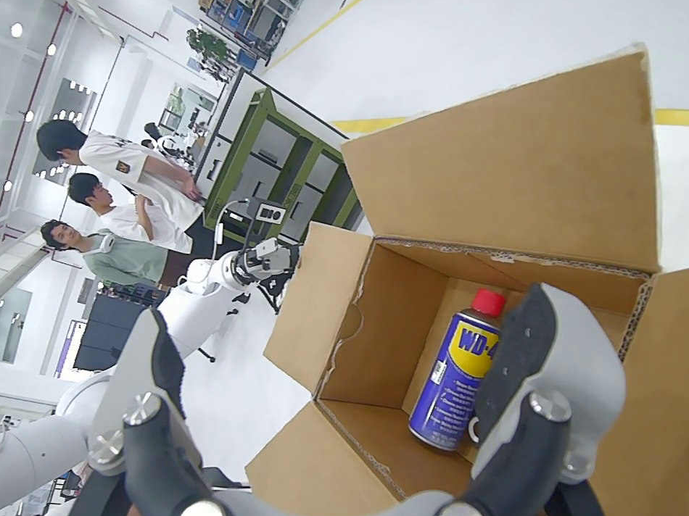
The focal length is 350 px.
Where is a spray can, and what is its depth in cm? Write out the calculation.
Location: (444, 409)
Endpoints: (429, 444), (494, 292)
Size in the image = sqrt((494 - 429)^2 + (444 - 292)^2) = 165 px
Actual size: about 19.1 cm
Distance from the camera = focal length * actual size / size in the image = 350 * 19.1 / 165 = 40.5 cm
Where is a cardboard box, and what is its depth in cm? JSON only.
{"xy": [515, 188], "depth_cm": 23.0}
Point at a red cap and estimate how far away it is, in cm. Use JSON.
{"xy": [486, 303], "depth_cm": 39.5}
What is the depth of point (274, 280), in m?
0.654
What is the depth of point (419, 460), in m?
0.370
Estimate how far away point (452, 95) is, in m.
1.679
